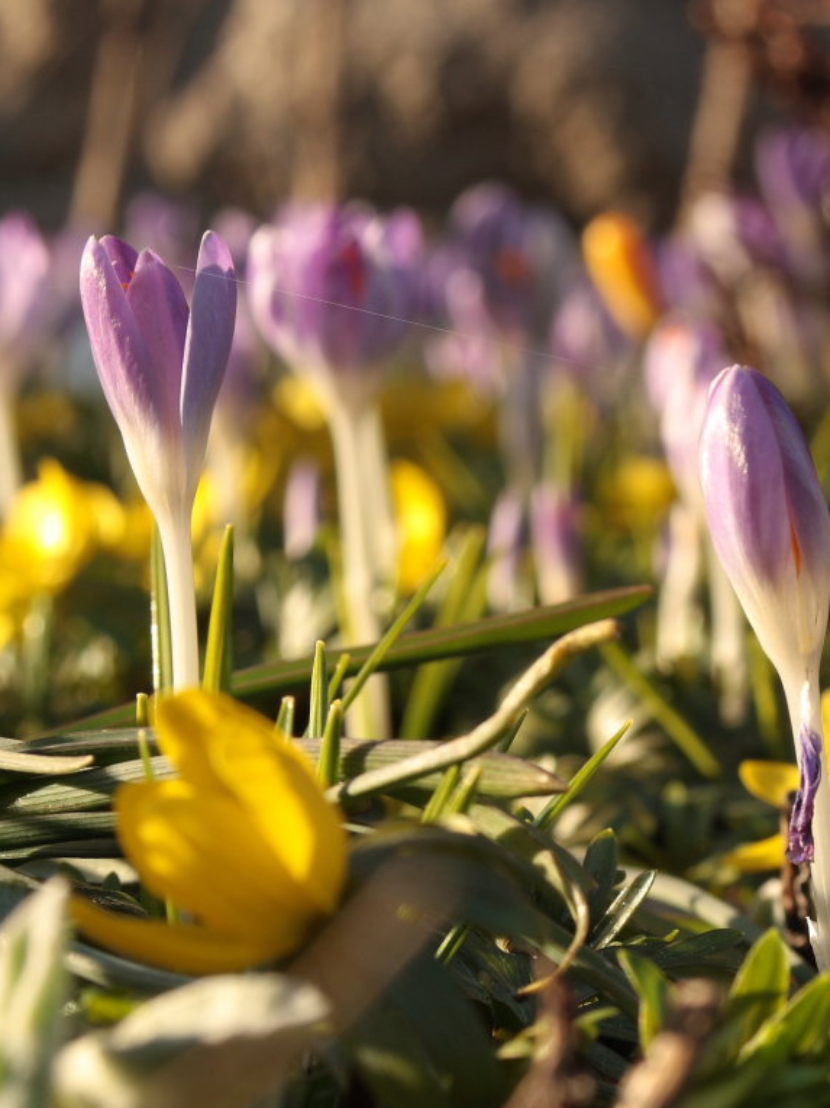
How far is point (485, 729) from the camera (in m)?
0.320
